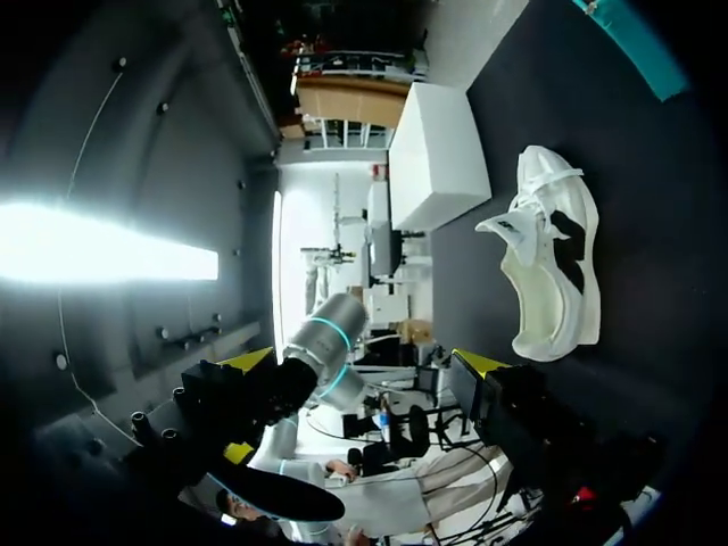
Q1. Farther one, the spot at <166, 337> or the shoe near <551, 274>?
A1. the spot at <166, 337>

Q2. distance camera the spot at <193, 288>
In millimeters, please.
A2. 2897 mm

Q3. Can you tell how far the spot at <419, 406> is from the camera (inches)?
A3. 85.0 in

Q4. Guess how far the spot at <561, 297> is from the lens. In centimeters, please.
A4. 18.9 cm

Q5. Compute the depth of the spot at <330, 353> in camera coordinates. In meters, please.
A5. 0.372 m

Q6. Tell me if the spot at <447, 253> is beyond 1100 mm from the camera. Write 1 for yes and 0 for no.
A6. 0

